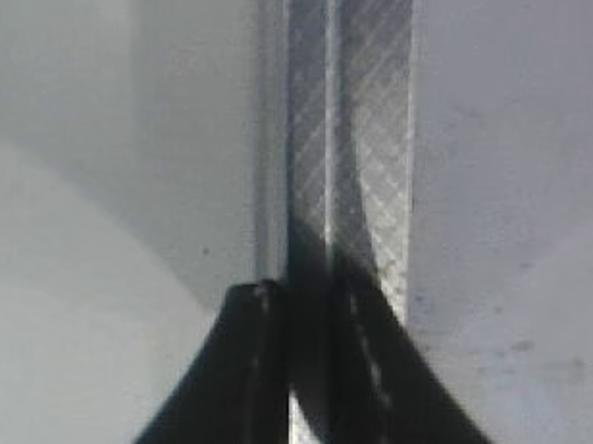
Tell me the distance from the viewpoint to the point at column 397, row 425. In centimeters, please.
about 8.7 cm

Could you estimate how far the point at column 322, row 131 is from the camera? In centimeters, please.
about 13.0 cm

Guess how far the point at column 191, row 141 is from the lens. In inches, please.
about 5.2 in

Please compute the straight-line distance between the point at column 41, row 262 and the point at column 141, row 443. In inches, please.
about 2.3 in

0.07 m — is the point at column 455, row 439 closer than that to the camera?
nope

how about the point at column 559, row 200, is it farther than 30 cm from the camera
nope

